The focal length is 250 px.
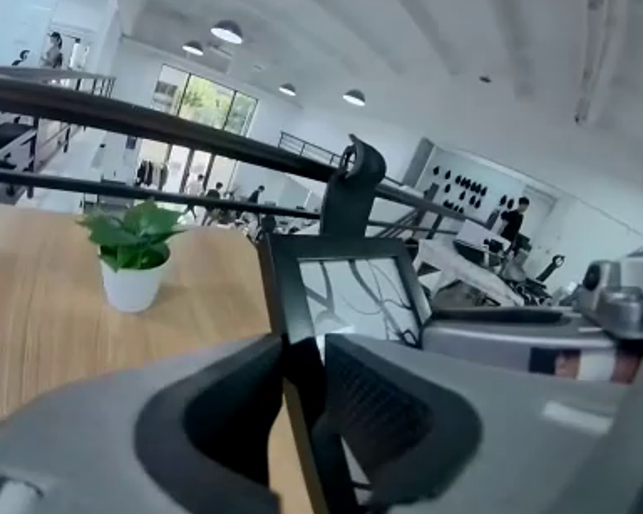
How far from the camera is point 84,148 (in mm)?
2339

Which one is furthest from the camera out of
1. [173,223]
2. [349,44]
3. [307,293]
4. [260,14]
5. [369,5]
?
[349,44]

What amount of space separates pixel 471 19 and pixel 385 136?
11.330 ft

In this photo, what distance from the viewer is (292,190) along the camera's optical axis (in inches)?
291.41

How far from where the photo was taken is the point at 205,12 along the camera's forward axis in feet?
12.53

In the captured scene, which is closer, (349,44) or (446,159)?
(349,44)

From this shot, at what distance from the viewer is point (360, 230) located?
113.8 centimetres

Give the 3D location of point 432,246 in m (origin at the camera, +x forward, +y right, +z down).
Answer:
(1.784, 0.809, -0.058)

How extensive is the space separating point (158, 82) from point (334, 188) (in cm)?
697.1

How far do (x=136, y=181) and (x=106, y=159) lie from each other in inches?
46.35

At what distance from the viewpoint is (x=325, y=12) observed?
11.187ft

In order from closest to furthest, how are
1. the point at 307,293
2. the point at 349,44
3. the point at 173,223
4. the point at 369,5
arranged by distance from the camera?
1. the point at 307,293
2. the point at 173,223
3. the point at 369,5
4. the point at 349,44

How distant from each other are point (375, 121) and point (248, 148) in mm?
6215

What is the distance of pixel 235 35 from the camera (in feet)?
8.90

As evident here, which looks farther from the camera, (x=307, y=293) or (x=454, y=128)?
(x=454, y=128)

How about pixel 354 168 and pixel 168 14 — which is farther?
pixel 168 14

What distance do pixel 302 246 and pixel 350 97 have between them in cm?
571.1

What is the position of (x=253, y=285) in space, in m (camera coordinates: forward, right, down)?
(0.563, -0.152, 0.066)

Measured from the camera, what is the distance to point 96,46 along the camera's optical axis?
2.37 m

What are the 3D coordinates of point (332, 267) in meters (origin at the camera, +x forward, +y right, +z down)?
(0.137, 0.006, 0.005)

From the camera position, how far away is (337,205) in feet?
2.73

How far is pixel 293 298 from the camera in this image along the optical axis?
121mm

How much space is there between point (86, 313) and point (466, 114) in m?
6.25
